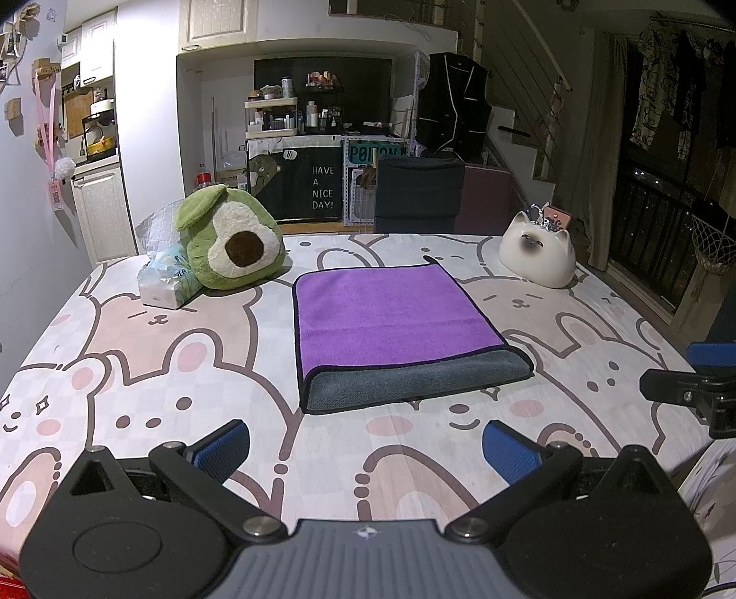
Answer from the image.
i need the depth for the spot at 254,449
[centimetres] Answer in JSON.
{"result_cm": 32.0}
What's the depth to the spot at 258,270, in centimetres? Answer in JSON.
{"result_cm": 59.0}
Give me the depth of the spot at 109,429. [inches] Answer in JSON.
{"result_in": 12.3}
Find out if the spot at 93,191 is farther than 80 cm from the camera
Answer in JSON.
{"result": true}
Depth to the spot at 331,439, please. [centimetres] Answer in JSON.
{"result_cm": 33.9}
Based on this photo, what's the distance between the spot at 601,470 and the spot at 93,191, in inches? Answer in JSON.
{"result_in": 106.1}
